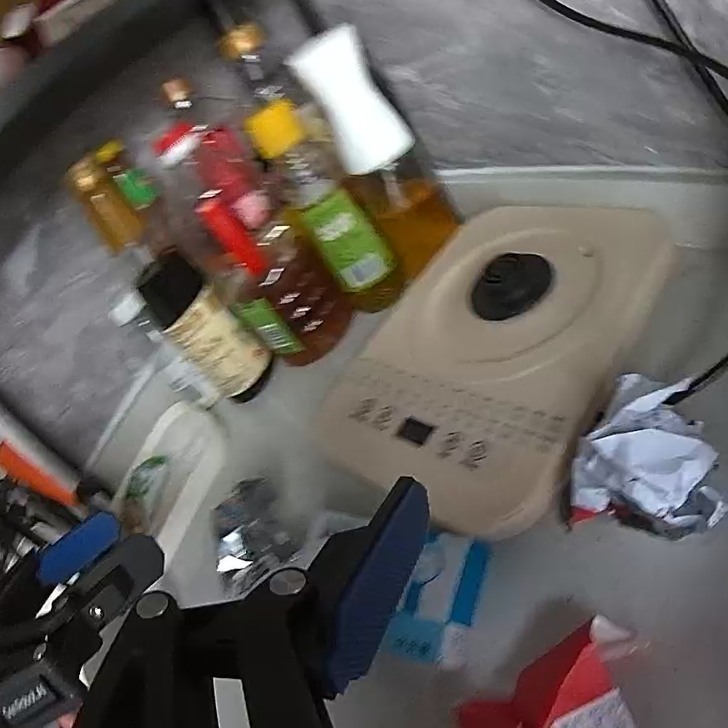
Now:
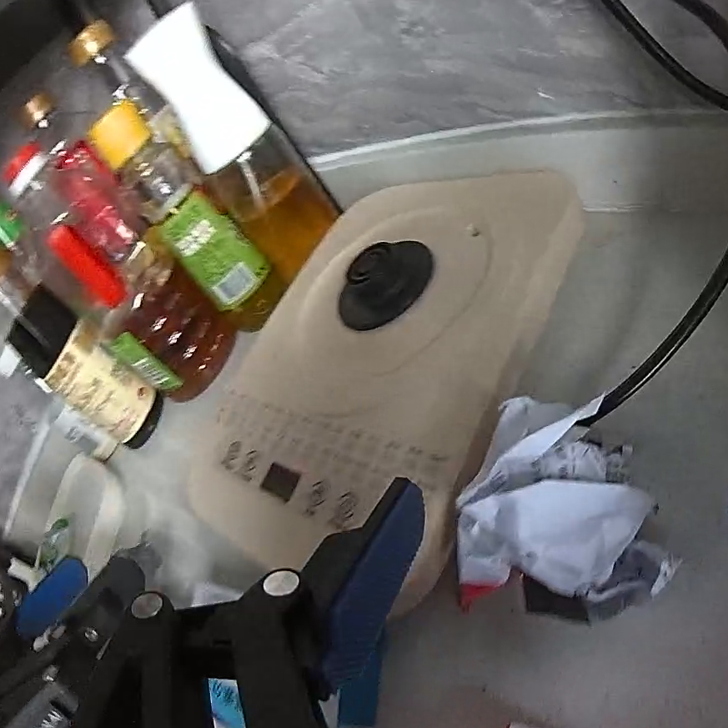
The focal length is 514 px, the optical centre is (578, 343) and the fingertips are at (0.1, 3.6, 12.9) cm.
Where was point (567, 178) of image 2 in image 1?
[663, 217]
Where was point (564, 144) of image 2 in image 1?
[662, 191]
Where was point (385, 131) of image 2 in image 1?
[509, 158]
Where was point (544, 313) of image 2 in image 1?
[642, 323]
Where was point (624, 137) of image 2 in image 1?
[711, 191]
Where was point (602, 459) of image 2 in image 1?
[683, 425]
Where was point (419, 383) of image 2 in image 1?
[542, 365]
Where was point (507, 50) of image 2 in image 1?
[623, 109]
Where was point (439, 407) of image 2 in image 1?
[559, 383]
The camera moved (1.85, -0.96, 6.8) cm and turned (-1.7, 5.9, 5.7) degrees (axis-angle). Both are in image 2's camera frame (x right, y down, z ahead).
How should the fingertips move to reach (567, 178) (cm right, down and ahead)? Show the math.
In image 1: (663, 217)
Lens distortion: too large to triangulate
Depth ≈ 25.6 cm
Right of the camera ≈ -0.5 cm
Down from the camera ≈ -8.5 cm
Offset = (right, down, depth) - fingertips = (-0.5, -8.5, 25.6) - (0.1, 3.6, 12.9) = (-0.6, -12.1, 12.7) cm
Would closing now pinch that exact spot? no
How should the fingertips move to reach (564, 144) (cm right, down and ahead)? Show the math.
In image 1: (662, 191)
Lens distortion: too large to triangulate
Depth ≈ 24.8 cm
Right of the camera ≈ -0.7 cm
Down from the camera ≈ -10.1 cm
Offset = (right, down, depth) - fingertips = (-0.7, -10.1, 24.8) - (0.1, 3.6, 12.9) = (-0.8, -13.7, 11.9) cm
Would closing now pinch that exact spot? no
